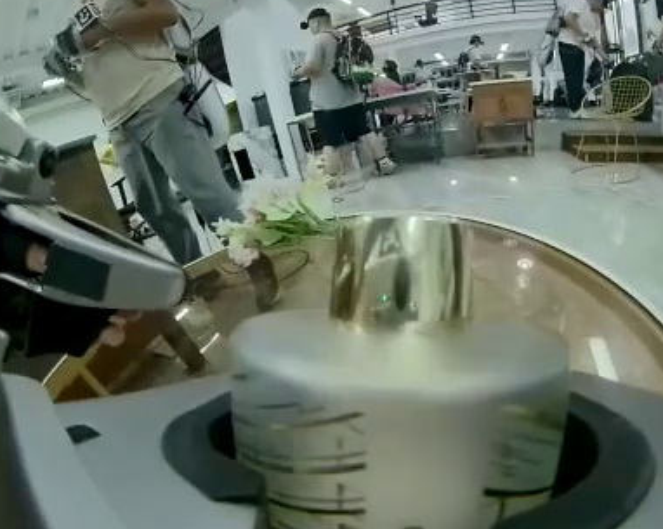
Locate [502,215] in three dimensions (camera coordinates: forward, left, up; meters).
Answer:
(1.109, -0.851, 0.234)

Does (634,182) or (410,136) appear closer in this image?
(634,182)

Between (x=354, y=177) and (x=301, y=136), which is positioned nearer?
(x=354, y=177)

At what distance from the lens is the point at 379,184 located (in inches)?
86.52

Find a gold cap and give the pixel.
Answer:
[398, 273]

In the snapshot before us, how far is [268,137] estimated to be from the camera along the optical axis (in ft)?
11.106

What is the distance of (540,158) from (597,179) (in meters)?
0.765

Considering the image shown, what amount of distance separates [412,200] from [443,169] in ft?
2.702

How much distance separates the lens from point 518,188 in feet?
4.416

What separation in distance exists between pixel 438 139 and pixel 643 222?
86.15 inches

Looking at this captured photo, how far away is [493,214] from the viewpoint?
114.5 centimetres

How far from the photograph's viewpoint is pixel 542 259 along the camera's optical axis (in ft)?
0.645

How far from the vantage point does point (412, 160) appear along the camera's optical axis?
2749mm

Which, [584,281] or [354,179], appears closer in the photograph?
[584,281]

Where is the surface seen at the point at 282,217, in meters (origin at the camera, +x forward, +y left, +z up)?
(0.326, 0.062, 0.057)

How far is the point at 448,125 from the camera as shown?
2402mm

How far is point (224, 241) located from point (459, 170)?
2.155m

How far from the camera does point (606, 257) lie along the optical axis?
62.1 cm
